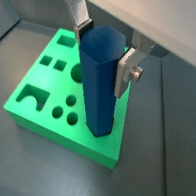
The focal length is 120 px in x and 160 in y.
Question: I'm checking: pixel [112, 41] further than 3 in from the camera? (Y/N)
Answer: Y

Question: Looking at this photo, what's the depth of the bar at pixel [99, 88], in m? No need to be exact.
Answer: 0.13 m

